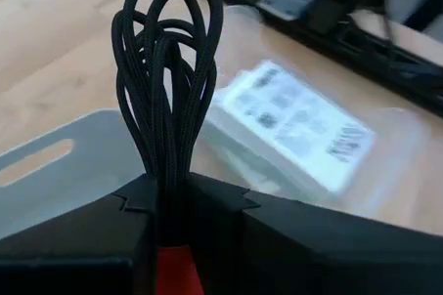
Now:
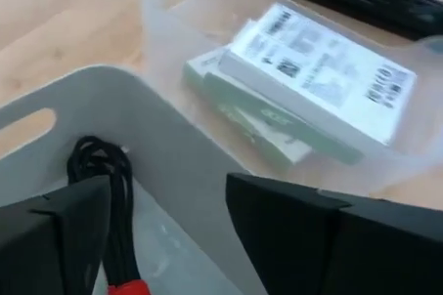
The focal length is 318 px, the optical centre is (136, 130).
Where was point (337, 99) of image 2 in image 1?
[302, 151]
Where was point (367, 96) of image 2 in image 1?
[327, 150]
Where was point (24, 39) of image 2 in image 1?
[51, 66]
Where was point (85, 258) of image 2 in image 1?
on the gripper
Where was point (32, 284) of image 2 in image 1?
on the gripper
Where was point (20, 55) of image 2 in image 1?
[46, 81]
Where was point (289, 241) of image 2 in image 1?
on the gripper
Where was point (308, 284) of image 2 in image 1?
on the gripper
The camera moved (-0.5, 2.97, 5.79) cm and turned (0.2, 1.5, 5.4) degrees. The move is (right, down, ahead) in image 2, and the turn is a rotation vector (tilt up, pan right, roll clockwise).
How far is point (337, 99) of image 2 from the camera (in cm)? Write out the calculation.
Match in image 1: (302, 151)
Lens distortion: small
Corrected for the turn = (302, 151) rotated by (-0.2, -1.5, -5.4) degrees = (293, 137)
Parallax in x = 293 - 337 = -44 px
Pixels from centre = 293 - 136 = 157 px
Depth = (focal length * move right - pixels from centre * move ahead) / parallax = (318 * (-0.5) - 157 * 5.79) / (-44) = (-159 - 909.03) / (-44) = -1068.03 / (-44) = 24.3 cm
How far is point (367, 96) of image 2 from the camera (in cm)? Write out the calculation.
Match in image 1: (327, 150)
Lens distortion: small
Corrected for the turn = (327, 150) rotated by (-0.2, -1.5, -5.4) degrees = (317, 133)
Parallax in x = 317 - 367 = -50 px
Pixels from centre = 317 - 136 = 181 px
Depth = (focal length * move right - pixels from centre * move ahead) / parallax = (318 * (-0.5) - 181 * 5.79) / (-50) = (-159 - 1047.99) / (-50) = -1206.99 / (-50) = 24.1 cm
